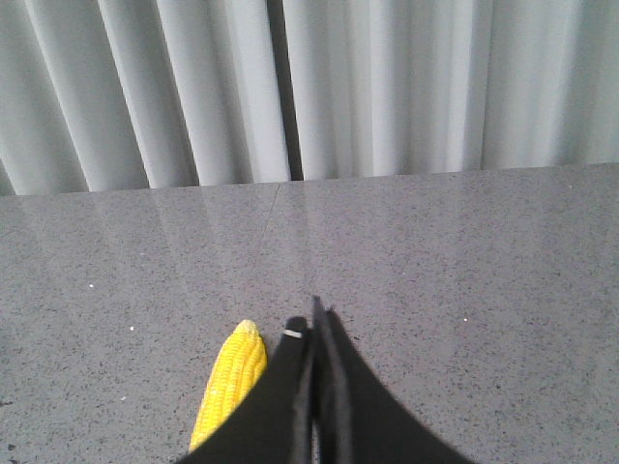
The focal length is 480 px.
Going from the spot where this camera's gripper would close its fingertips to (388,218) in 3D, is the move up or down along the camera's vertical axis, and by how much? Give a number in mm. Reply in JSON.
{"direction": "up", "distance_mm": 34}

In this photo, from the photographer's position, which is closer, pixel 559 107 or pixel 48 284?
pixel 48 284

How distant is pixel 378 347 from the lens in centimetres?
43.8

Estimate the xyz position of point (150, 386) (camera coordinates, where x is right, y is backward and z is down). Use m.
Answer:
(-0.138, -0.424, 0.146)

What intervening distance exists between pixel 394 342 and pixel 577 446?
0.158 m

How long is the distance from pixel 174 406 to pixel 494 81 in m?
0.592

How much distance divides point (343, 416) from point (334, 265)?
485 millimetres

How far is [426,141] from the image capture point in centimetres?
73.9

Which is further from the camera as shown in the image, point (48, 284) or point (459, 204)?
point (459, 204)

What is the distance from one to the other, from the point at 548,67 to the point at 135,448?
2.188ft

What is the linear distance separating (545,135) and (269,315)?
495mm

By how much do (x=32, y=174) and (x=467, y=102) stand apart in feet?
2.351

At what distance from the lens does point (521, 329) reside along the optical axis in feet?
1.444

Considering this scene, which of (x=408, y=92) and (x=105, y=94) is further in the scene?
(x=105, y=94)

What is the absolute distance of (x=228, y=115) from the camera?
0.766 metres

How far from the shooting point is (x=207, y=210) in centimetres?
70.8

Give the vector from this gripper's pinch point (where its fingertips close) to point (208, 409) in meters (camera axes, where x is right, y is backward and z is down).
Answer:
(-0.073, -0.226, 0.103)

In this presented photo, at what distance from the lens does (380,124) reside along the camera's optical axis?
714 millimetres

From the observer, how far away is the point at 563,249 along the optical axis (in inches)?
21.14

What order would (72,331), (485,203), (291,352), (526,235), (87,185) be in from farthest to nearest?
(87,185) > (485,203) > (526,235) > (72,331) > (291,352)

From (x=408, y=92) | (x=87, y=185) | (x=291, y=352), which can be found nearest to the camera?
(x=291, y=352)

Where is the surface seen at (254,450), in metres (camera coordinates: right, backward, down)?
(-0.007, -0.064, 0.031)

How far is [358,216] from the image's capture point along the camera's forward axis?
650 mm

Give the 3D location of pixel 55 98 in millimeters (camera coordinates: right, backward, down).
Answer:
(-397, -761, -194)

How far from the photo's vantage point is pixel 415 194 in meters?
0.686

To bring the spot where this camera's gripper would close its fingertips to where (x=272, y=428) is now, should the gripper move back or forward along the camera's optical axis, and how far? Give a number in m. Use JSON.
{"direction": "back", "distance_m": 0.047}

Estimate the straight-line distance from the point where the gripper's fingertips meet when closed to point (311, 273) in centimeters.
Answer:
43.2
